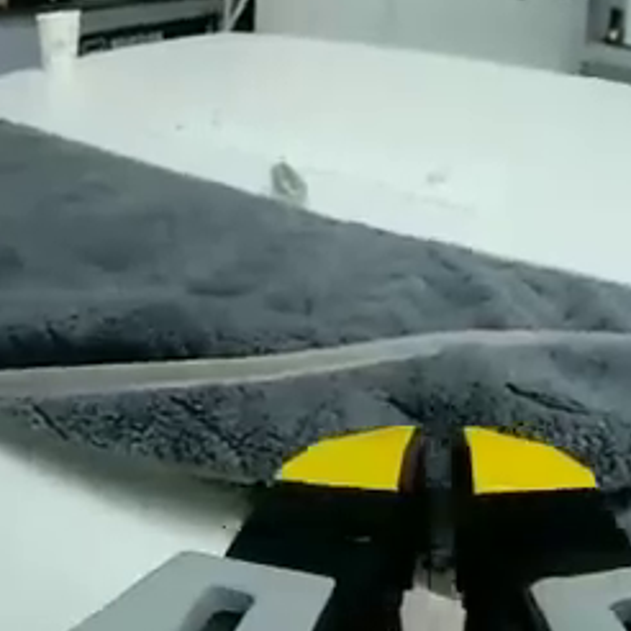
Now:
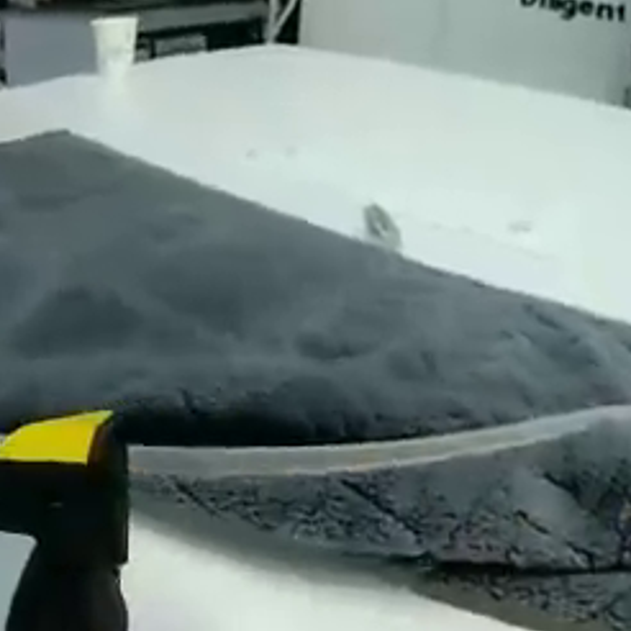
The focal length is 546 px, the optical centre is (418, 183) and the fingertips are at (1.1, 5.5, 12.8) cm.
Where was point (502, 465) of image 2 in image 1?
[336, 386]
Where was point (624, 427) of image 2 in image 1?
[488, 352]
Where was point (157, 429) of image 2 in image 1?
[22, 355]
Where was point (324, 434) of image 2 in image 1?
[166, 354]
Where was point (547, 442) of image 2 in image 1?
[392, 363]
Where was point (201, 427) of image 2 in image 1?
[60, 351]
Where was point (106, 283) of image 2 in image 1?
[11, 242]
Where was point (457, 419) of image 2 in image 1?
[301, 340]
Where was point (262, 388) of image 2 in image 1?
[116, 315]
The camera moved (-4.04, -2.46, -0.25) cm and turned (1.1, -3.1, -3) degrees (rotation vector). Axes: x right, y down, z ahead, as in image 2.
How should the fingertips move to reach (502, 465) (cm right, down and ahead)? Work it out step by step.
Same point in image 1: (336, 386)
Lens distortion: too large to triangulate
Depth by eye ~ 13.9 cm
Right of the camera ~ 2.4 cm
Down from the camera ~ 8.0 cm
From the fingertips = (right, down, depth) - fingertips = (2.4, 8.0, 13.9) - (1.1, 5.5, 12.8) = (1.3, 2.5, 1.1) cm
Would closing now pinch that exact spot? no
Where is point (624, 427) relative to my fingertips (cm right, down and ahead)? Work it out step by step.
Same point in image 1: (488, 352)
Lens distortion: too large to triangulate
Depth by eye ~ 15.2 cm
Right of the camera ~ 6.5 cm
Down from the camera ~ 7.7 cm
From the fingertips = (right, down, depth) - fingertips = (6.5, 7.7, 15.2) - (1.1, 5.5, 12.8) = (5.4, 2.2, 2.4) cm
Would closing now pinch that exact spot? no
